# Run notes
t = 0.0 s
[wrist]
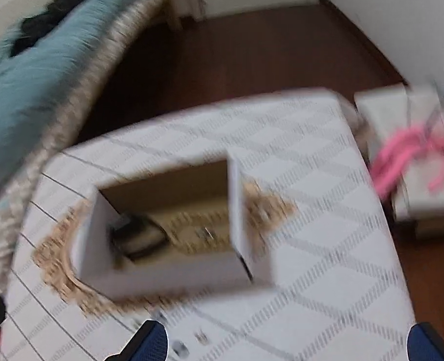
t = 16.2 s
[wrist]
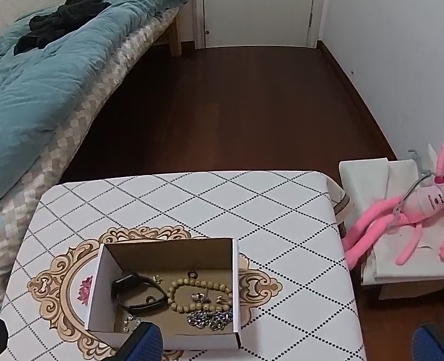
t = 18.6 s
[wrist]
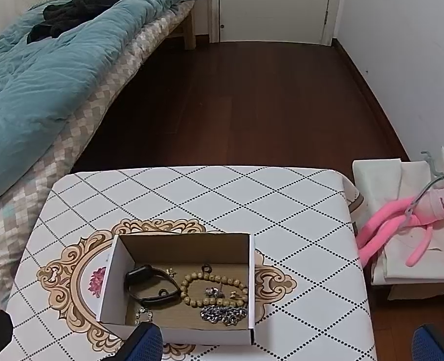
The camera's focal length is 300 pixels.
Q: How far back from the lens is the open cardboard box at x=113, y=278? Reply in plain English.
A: The open cardboard box at x=113, y=278 lies at roughly 350 mm from the camera.
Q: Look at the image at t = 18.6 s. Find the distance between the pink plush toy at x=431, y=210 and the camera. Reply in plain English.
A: Judging by eye, the pink plush toy at x=431, y=210 is 681 mm from the camera.
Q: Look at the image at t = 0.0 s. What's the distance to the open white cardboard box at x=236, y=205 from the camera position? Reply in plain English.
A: From where the picture was taken, the open white cardboard box at x=236, y=205 is about 278 mm away.
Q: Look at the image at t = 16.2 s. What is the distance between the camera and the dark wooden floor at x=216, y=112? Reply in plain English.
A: In camera coordinates, the dark wooden floor at x=216, y=112 has a depth of 1531 mm.
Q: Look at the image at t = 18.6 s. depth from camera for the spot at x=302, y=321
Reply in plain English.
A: The camera sees the spot at x=302, y=321 at a depth of 340 mm.
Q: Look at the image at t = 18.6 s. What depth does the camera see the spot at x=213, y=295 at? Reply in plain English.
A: Looking through the camera, the spot at x=213, y=295 is about 372 mm away.
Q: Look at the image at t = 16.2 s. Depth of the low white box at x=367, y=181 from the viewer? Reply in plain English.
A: The camera is separated from the low white box at x=367, y=181 by 842 mm.
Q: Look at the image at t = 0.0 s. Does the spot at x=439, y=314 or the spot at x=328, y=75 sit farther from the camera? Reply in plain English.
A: Ranking the spot at x=439, y=314 and the spot at x=328, y=75 by depth, the farther comes out as the spot at x=328, y=75.
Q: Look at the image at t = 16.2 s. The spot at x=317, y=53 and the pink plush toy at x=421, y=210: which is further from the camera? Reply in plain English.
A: As for the spot at x=317, y=53 and the pink plush toy at x=421, y=210, the farther away is the spot at x=317, y=53.
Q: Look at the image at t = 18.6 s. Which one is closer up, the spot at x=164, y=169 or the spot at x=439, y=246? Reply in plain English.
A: The spot at x=164, y=169 and the spot at x=439, y=246 differ in depth, and the closer of them is the spot at x=164, y=169.
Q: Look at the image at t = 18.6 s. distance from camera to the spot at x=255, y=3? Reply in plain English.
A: Measured from the camera, the spot at x=255, y=3 is 1974 mm away.
